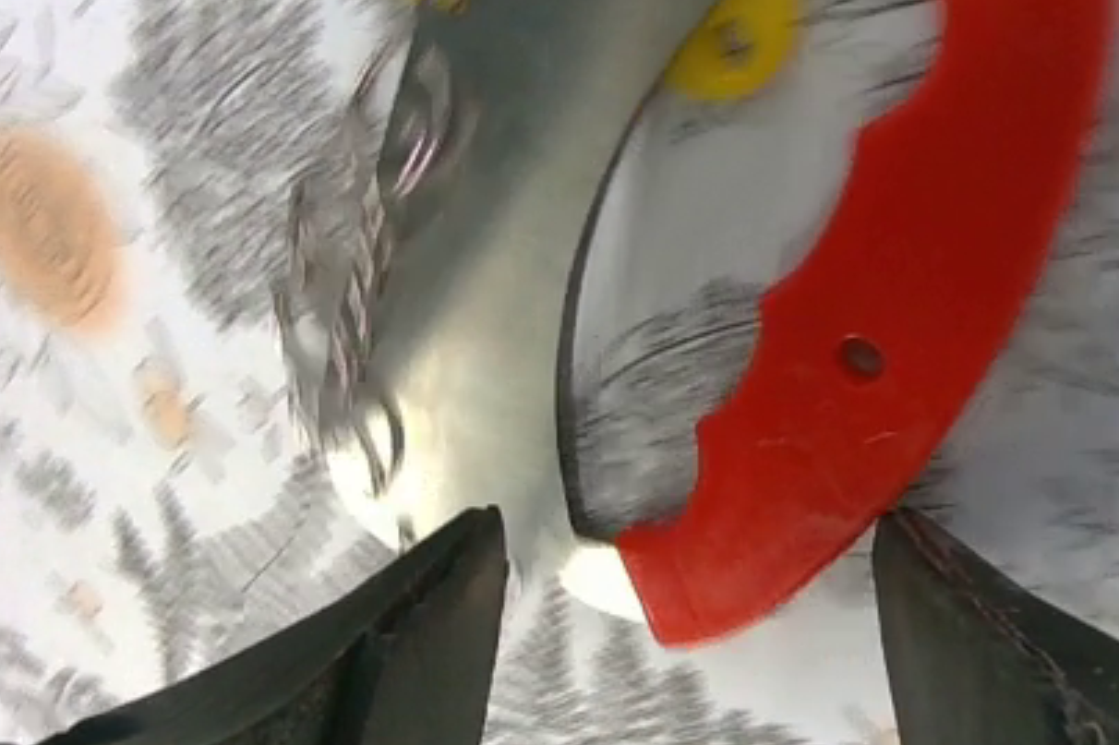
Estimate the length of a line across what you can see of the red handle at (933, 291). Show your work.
Physical size: about 2.6 cm
Endpoints: (822, 236), (1008, 329)
Apparent size = sqrt((1008 - 822)^2 + (329 - 236)^2) = 208 px
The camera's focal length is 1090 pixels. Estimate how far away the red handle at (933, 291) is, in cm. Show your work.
Depth = focal length * physical size / apparent size = 1090 * 2.6 / 208 = 13.6 cm
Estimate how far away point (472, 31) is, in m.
0.146
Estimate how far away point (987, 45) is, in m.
0.122
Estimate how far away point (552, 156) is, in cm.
14.8
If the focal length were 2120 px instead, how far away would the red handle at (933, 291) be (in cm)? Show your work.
Depth = focal length * physical size / apparent size = 2120 * 2.6 / 208 = 26.5 cm
